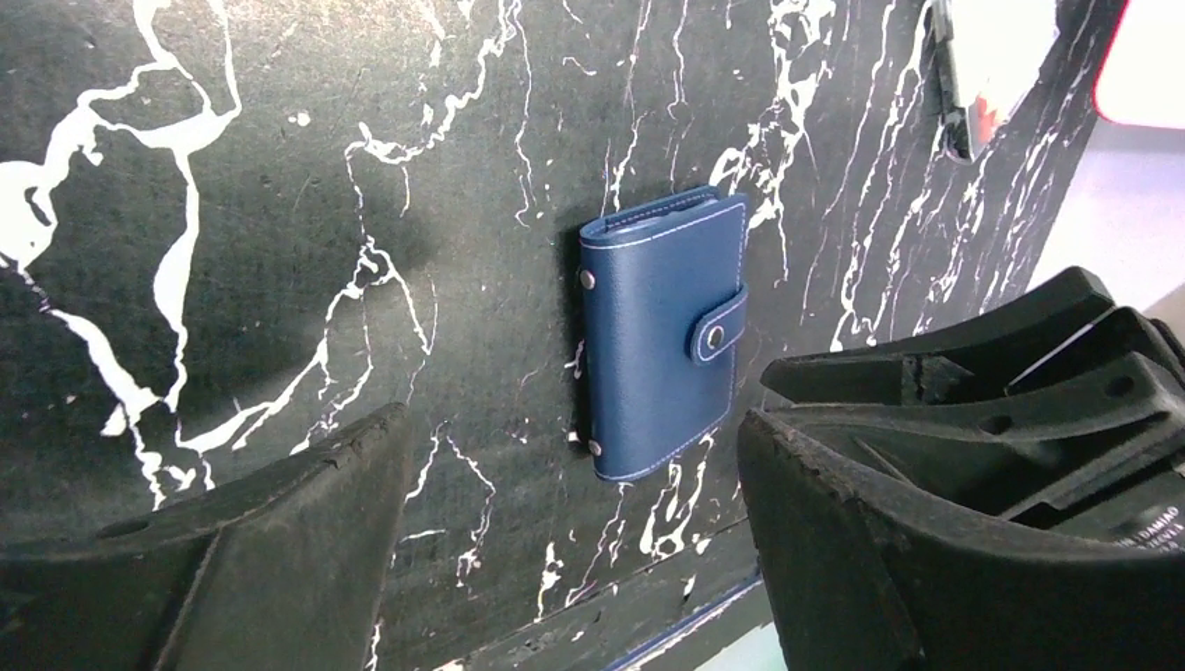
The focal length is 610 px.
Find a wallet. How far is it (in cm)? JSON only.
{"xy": [664, 248], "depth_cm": 20.8}
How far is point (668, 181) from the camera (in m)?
0.226
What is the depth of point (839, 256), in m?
0.332
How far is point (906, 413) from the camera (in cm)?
21.3
